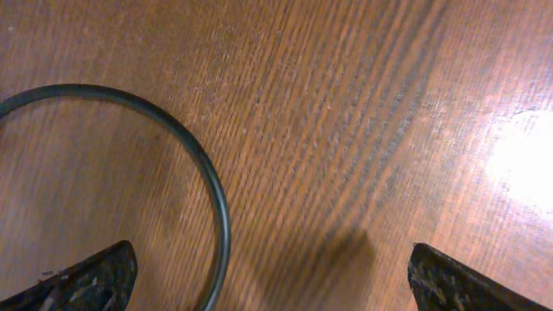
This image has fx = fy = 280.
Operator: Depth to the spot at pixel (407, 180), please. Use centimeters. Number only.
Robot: 11.8
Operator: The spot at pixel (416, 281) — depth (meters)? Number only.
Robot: 0.091
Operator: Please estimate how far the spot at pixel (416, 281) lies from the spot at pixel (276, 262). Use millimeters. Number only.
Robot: 59
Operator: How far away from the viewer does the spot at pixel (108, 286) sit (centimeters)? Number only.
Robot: 8.0
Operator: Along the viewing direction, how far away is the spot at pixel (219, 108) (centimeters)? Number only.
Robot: 13.7
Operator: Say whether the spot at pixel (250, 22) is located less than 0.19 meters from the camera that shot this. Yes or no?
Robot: yes
